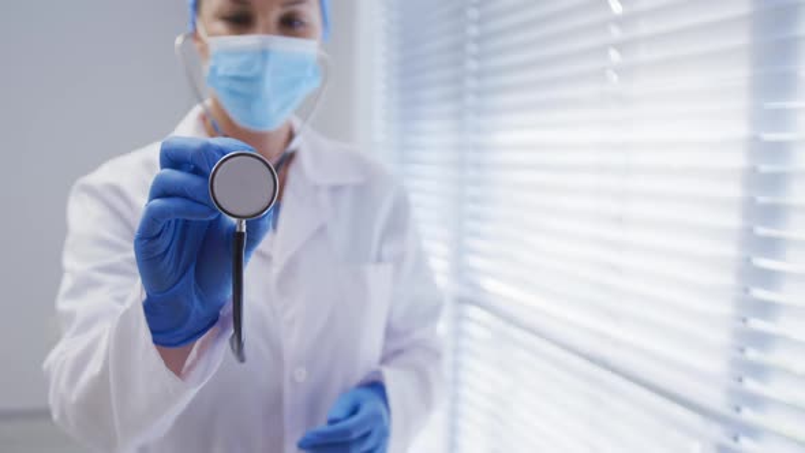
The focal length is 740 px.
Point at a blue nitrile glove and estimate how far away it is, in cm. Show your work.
Pixel: (188, 242)
Edge pixels: (178, 345), (197, 138)
Apparent size = √((197 - 178)² + (345 - 138)²) = 208 px
Physical size ≈ 17.1 cm
Distance = focal length · physical size / apparent size = 740 · 17.1 / 208 = 60.8 cm
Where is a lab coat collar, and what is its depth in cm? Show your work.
Pixel: (307, 153)
Edge pixels: (183, 119), (363, 175)
Apparent size = √((363 - 183)² + (175 - 119)²) = 189 px
Physical size ≈ 23.8 cm
Distance = focal length · physical size / apparent size = 740 · 23.8 / 189 = 93.2 cm
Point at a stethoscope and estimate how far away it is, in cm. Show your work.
Pixel: (244, 188)
Edge pixels: (190, 33), (244, 360)
Apparent size = √((244 - 190)² + (360 - 33)²) = 331 px
Physical size ≈ 24.4 cm
Distance = focal length · physical size / apparent size = 740 · 24.4 / 331 = 54.5 cm
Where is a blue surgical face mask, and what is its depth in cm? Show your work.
Pixel: (262, 77)
Edge pixels: (206, 78), (321, 75)
Apparent size = √((321 - 206)² + (78 - 75)²) = 115 px
Physical size ≈ 12.6 cm
Distance = focal length · physical size / apparent size = 740 · 12.6 / 115 = 81.1 cm
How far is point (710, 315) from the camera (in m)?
0.691
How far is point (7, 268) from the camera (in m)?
1.164
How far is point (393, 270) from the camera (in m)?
0.922
